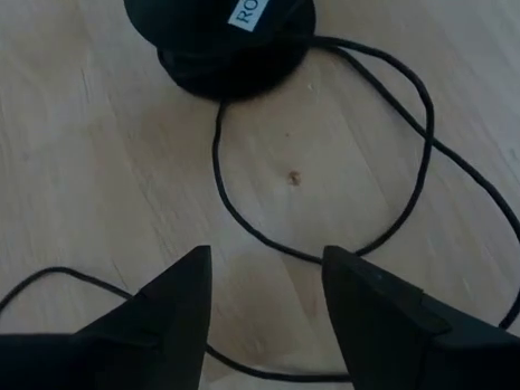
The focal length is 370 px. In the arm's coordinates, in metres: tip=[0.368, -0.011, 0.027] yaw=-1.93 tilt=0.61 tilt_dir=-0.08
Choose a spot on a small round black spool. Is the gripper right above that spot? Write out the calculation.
Small round black spool: pixel (228, 78)
Going straight down, the gripper lands at: (275, 265)
Error right in the picture ≈ -0.017 m
Error up in the picture ≈ 0.075 m
Picture right, in the arm's axes = (cos(yaw), sin(yaw)) = (cos(-1.93), sin(-1.93)) = (-0.352, -0.936)
Picture up, in the arm's axes = (-sin(yaw), cos(yaw)) = (0.936, -0.352)
Move = error right × picture right + error up × picture up = -0.017 × (-0.352, -0.936) + 0.075 × (0.936, -0.352) = (0.076, -0.010) m
New position = tip + move = (0.368, -0.011) + (0.076, -0.010) = (0.444, -0.021) m
Distance to move = √(0.076² + (-0.010)²) = 0.077 m
Lined up (within 0.02 m)? 0.077 ≥ 0.02, so no
